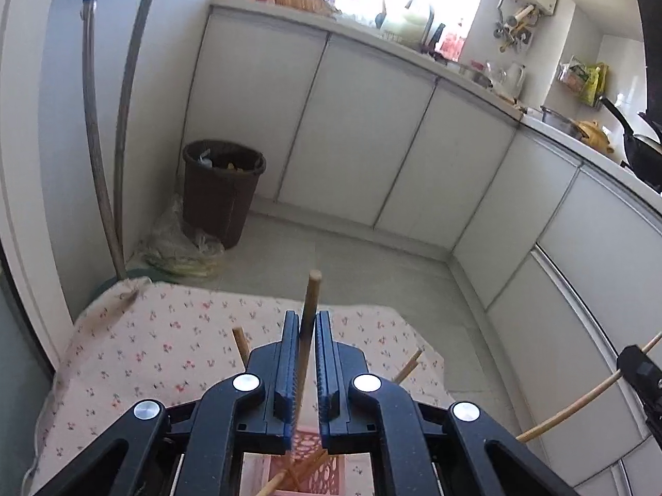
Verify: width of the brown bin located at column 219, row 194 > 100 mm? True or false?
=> True
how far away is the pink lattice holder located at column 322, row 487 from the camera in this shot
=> The depth is 25.3 cm.
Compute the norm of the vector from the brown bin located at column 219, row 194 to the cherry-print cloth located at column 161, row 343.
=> ~54.8 cm
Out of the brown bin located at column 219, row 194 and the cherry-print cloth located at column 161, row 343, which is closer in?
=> The cherry-print cloth is closer to the camera.
